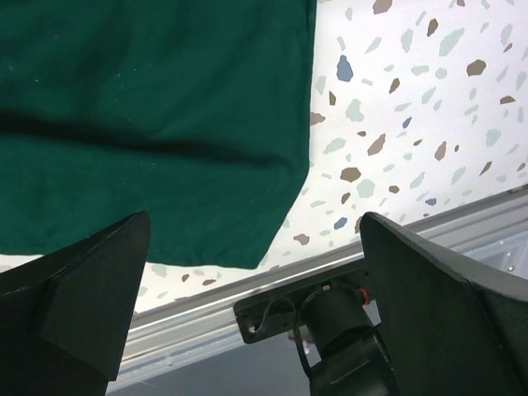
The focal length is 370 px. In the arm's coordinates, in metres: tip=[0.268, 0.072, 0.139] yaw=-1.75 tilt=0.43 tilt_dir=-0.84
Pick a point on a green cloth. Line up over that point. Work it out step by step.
Green cloth: at (129, 80)
Going straight down, the gripper lands at: (206, 109)
Offset right in the picture ≈ -0.047 m
Offset up in the picture ≈ 0.025 m
Picture right, in the arm's axes = (cos(yaw), sin(yaw)) = (cos(-1.75), sin(-1.75)) = (-0.178, -0.984)
Picture up, in the arm's axes = (-sin(yaw), cos(yaw)) = (0.984, -0.178)
Move = offset right · picture right + offset up · picture up = -0.047 · (-0.178, -0.984) + 0.025 · (0.984, -0.178) = (0.033, 0.042) m
Target = tip + move = (0.268, 0.072) + (0.033, 0.042) = (0.301, 0.114) m
Distance to move = √(0.033² + 0.042²) = 0.053 m
Lined up already (within 0.02 m)? 0.053 ≥ 0.02, so no
